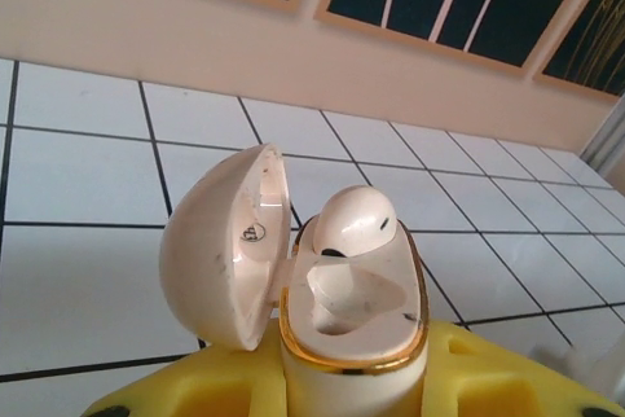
(1) Would nudging the lid leftward in the camera's view give it more room from the earbud at 356,222?
Solution: Yes.
(2) In the camera image, which way should you move to go from the lid toward the earbud at 356,222, left or right?
Solution: Right.
